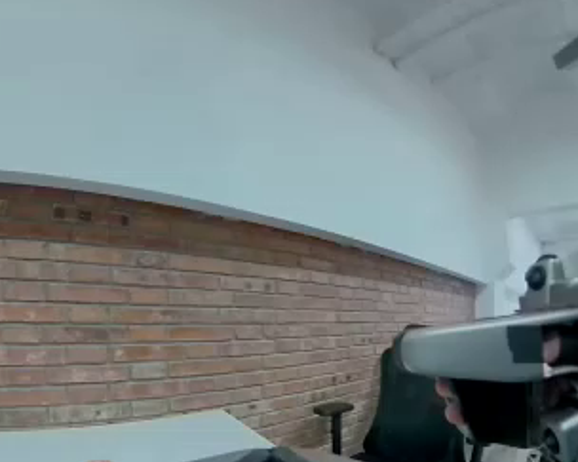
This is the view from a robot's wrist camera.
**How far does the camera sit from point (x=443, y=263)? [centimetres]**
182.3 cm

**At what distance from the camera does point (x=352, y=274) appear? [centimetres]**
138.6 cm

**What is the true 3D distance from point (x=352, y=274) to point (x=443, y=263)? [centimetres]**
84.9 cm

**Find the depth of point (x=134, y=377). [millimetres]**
691 mm

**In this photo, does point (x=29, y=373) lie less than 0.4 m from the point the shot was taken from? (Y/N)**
N

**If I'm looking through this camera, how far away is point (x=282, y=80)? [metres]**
1.166 m

